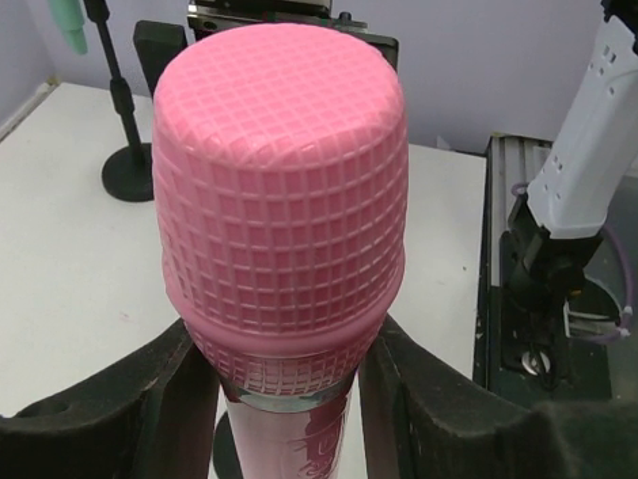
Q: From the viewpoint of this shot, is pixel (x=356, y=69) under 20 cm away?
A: Yes.
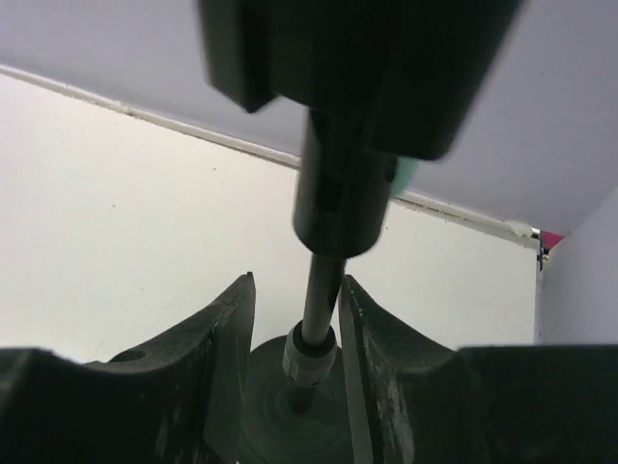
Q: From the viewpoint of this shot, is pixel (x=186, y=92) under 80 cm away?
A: Yes.
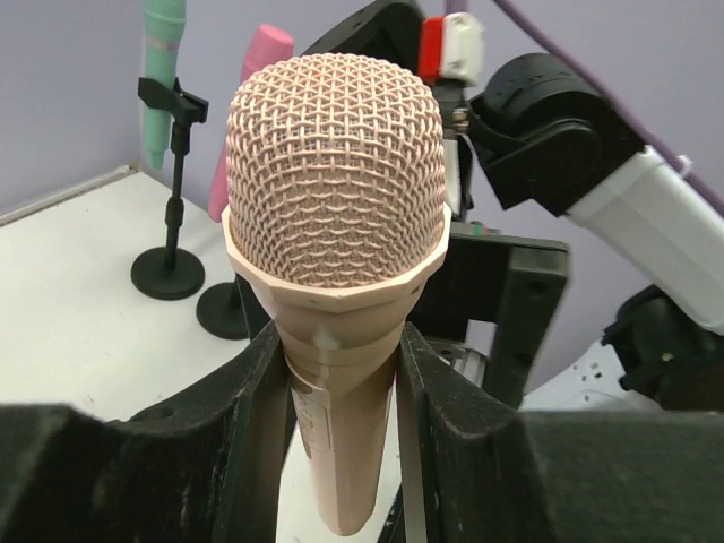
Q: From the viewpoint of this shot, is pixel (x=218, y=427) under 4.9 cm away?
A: No.
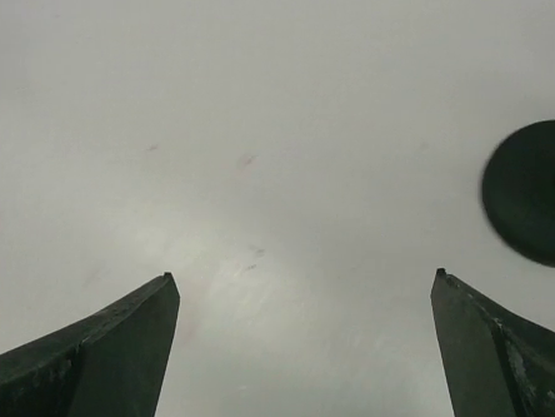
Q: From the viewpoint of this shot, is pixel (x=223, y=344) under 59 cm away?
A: Yes.
